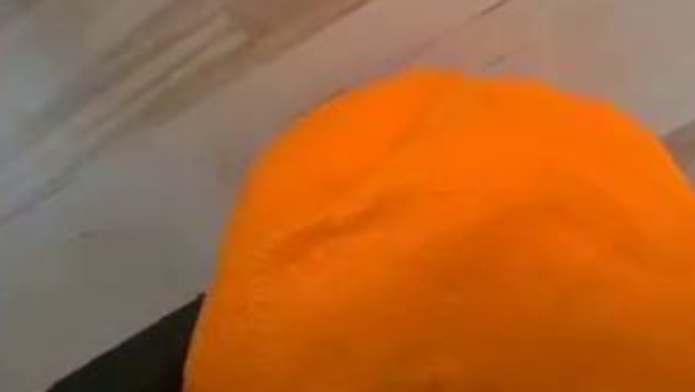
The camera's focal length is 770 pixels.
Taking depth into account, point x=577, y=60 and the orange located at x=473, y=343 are 5.6 centimeters apart.
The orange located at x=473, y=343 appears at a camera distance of 7.7 centimeters.
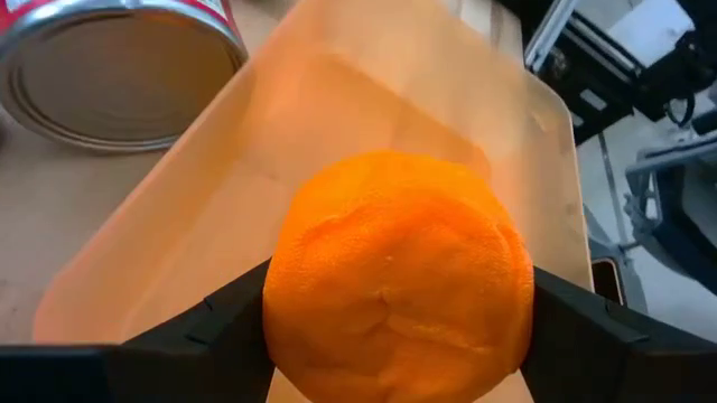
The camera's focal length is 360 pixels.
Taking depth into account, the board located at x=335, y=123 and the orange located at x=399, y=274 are 17.4 centimeters apart.
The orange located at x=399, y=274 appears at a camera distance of 7.7 centimeters.
